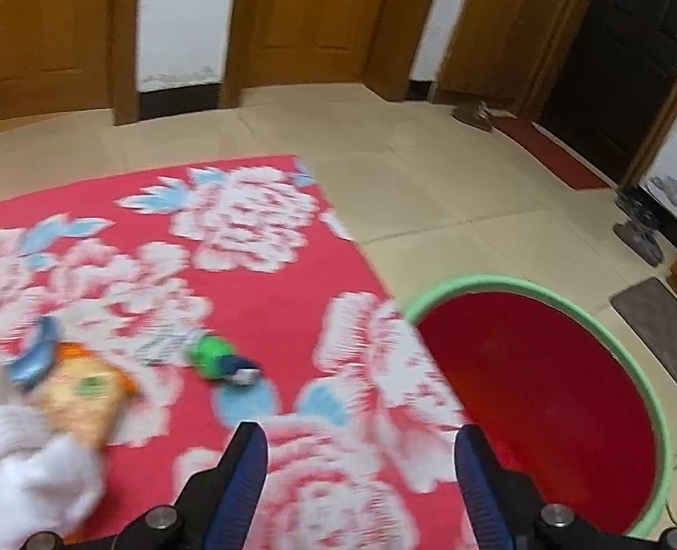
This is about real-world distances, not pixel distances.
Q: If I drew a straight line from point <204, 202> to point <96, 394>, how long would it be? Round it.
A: Just about 19 centimeters.
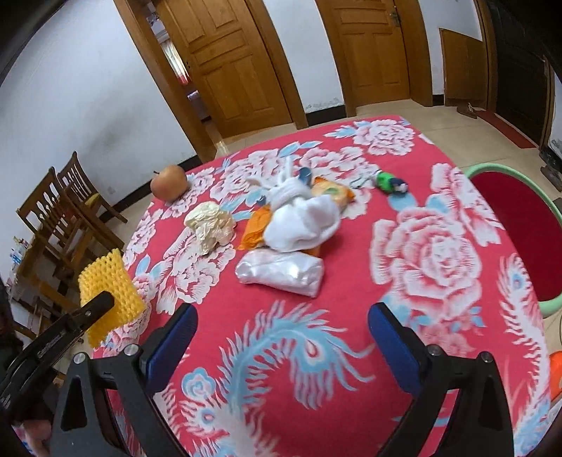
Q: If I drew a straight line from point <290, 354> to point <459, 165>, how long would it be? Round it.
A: Just about 141 centimeters.
